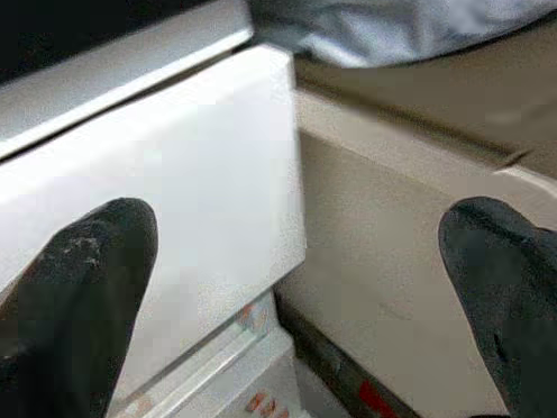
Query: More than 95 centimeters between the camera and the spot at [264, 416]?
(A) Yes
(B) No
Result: B
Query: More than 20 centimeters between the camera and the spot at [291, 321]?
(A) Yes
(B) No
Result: A
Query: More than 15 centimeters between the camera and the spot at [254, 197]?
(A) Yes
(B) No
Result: A
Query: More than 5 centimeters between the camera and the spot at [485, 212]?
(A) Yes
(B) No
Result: A
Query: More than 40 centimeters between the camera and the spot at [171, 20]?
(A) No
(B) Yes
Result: A
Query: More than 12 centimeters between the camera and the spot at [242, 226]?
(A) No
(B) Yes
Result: B
